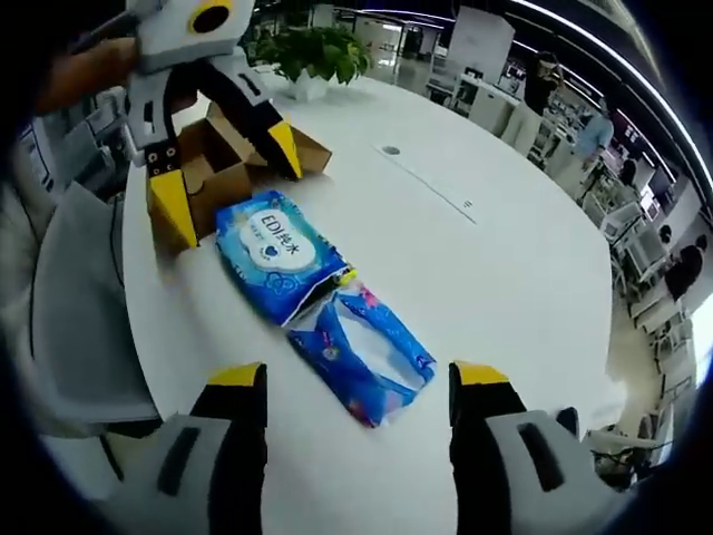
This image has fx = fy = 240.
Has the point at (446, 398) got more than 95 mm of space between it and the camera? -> Yes
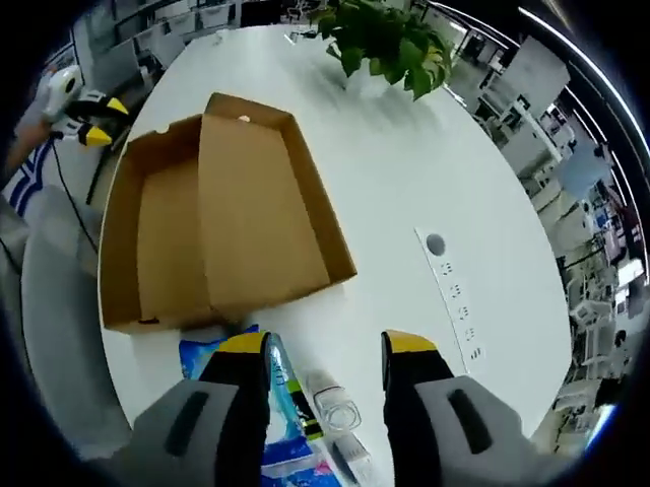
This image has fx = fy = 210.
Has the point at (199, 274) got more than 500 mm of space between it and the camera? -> No
